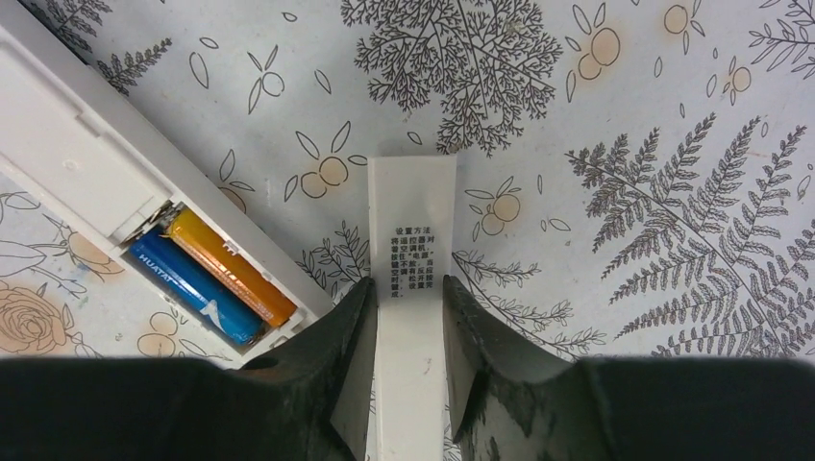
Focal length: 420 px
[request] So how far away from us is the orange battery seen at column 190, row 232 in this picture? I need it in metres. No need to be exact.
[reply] about 0.11 m
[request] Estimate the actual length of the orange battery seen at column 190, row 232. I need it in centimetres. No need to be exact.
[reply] about 4 cm
